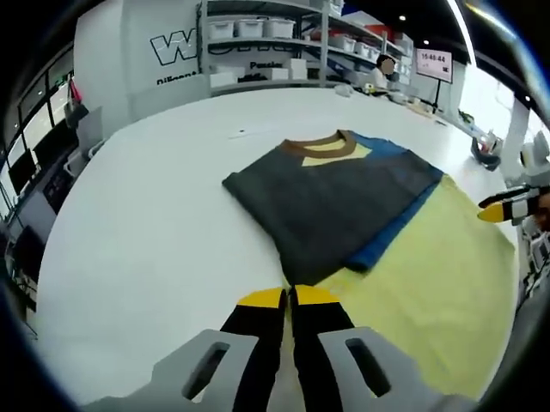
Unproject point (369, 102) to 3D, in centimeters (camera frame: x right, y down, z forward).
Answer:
(46.1, -52.3, 73.3)

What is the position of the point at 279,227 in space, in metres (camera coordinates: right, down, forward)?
(0.001, 0.019, 0.157)

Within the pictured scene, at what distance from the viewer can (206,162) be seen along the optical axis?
0.830ft

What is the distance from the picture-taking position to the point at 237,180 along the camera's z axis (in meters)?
0.21

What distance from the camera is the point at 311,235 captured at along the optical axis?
150 millimetres

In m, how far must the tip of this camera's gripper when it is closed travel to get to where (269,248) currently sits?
0.03

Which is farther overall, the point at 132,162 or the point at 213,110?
the point at 213,110

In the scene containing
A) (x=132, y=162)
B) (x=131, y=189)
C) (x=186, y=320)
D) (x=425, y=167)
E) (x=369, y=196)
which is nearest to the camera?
(x=186, y=320)

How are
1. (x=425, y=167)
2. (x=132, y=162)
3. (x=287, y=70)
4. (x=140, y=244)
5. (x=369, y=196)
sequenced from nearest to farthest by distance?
(x=140, y=244) → (x=369, y=196) → (x=425, y=167) → (x=132, y=162) → (x=287, y=70)

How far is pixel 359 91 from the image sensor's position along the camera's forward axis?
1.07 meters

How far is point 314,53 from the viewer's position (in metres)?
2.21

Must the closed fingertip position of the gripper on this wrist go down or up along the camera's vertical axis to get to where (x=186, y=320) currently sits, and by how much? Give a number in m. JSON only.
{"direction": "down", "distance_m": 0.033}

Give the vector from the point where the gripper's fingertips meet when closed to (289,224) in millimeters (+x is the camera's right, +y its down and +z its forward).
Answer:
(11, -34, 35)

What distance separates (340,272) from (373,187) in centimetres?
12.1

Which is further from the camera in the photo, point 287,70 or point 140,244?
point 287,70

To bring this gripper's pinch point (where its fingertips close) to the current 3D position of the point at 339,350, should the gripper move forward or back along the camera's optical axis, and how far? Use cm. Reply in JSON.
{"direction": "back", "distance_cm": 8.0}

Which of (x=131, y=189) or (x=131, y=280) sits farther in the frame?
(x=131, y=189)

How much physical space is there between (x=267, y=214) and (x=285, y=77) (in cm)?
237.2

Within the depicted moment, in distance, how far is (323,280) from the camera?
0.12 metres

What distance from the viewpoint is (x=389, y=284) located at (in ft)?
0.38

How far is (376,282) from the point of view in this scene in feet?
0.39

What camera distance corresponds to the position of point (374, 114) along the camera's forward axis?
0.52 metres

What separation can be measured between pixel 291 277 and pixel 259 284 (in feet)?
0.08

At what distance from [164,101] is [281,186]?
3.016 feet

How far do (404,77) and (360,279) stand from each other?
16.827 ft

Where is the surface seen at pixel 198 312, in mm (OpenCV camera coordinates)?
(-58, 78, 106)

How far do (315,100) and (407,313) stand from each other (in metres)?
0.70
